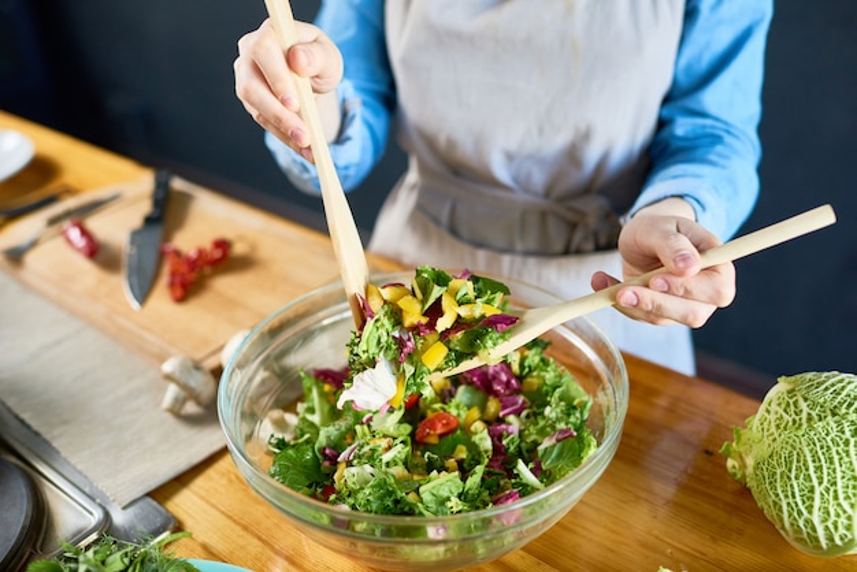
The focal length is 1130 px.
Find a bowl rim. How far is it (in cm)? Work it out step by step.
Location: (430, 520)
Opposite edges: (221, 426), (623, 426)
Apparent size = 623 - 221 = 402 px
Actual size: about 26.0 cm
Depth = focal length * actual size / apparent size = 1130 * 26.0 / 402 = 73.1 cm
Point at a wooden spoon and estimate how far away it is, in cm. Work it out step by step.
Location: (608, 296)
Opposite edges: (430, 378), (833, 211)
Apparent size = sqrt((833 - 430)^2 + (378 - 211)^2) = 436 px
Actual size: about 27.1 cm
Depth = focal length * actual size / apparent size = 1130 * 27.1 / 436 = 70.2 cm
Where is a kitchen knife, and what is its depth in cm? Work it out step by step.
Location: (147, 245)
Opposite edges: (132, 305), (164, 171)
Apparent size = sqrt((164 - 132)^2 + (305 - 171)^2) = 138 px
Actual size: about 13.4 cm
Depth = focal length * actual size / apparent size = 1130 * 13.4 / 138 = 109.7 cm
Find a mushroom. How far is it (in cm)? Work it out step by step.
Location: (186, 383)
Opposite edges: (160, 368), (212, 398)
Apparent size = sqrt((212 - 160)^2 + (398 - 368)^2) = 60 px
Actual size: about 4.7 cm
Depth = focal length * actual size / apparent size = 1130 * 4.7 / 60 = 88.5 cm
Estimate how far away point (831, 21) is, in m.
1.243
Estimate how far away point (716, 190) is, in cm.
89.5
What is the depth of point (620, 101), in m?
0.980
